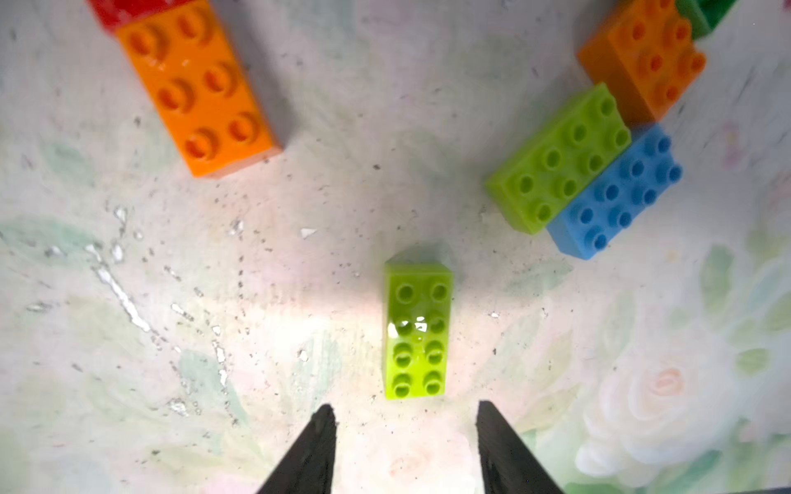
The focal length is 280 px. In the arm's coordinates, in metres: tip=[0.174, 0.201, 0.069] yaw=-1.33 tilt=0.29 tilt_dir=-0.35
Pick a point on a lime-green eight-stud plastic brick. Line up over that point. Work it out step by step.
Lime-green eight-stud plastic brick: at (417, 329)
Going straight down, the gripper lands at: (387, 347)
Error right in the picture ≈ 0.014 m
Error up in the picture ≈ 0.008 m
Picture right, in the arm's axes = (cos(yaw), sin(yaw)) = (cos(-1.33), sin(-1.33)) = (0.238, -0.971)
Picture up, in the arm's axes = (-sin(yaw), cos(yaw)) = (0.971, 0.238)
Move = error right × picture right + error up × picture up = 0.014 × (0.238, -0.971) + 0.008 × (0.971, 0.238) = (0.011, -0.012) m
Goal = tip + move = (0.174, 0.201) + (0.011, -0.012) = (0.185, 0.189) m
Distance to move = √(0.011² + (-0.012)²) = 0.016 m
Lined up before moving (within 0.02 m)? 0.016 < 0.02, so yes
